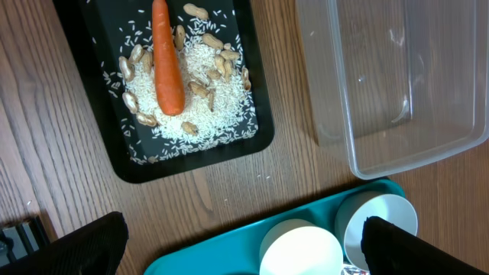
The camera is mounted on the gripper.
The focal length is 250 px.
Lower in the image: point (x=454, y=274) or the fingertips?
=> In the image, point (x=454, y=274) appears lower than the fingertips.
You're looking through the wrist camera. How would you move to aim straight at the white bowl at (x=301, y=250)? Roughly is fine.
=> You'd go 3in to the right and 9in down.
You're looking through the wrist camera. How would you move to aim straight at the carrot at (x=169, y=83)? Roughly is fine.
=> You'd go 3in to the left and 0in up.
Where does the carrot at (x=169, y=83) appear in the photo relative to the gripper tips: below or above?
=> The carrot at (x=169, y=83) appears above the gripper tips in the photo.
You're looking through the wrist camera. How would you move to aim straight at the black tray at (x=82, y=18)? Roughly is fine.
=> You'd go 7in to the left and 3in up.
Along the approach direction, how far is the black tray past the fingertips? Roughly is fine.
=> Roughly 9in ahead of the tips.
